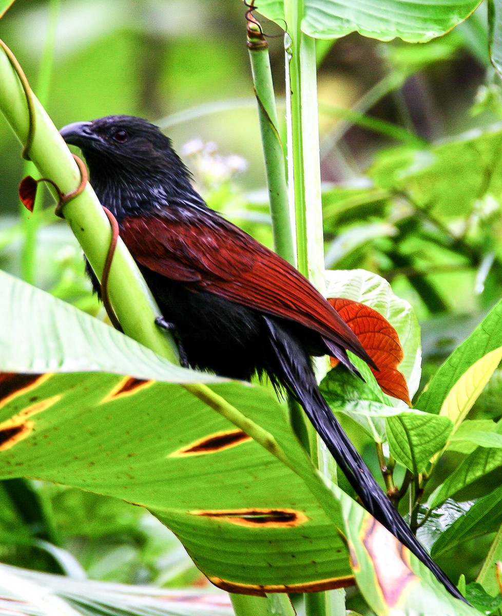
| the bird at x=226, y=289 → the spot at x=402, y=27 length | 192 millimetres. |
| more distant of the spot at x=74, y=182 / the bird | The bird. |
| the spot at x=0, y=78 range from camera | 426 millimetres. |
| closest to lens, the spot at x=402, y=27 or the spot at x=163, y=467 | The spot at x=163, y=467. |
| dist the spot at x=163, y=467 to the spot at x=74, y=182 | 131 millimetres. |
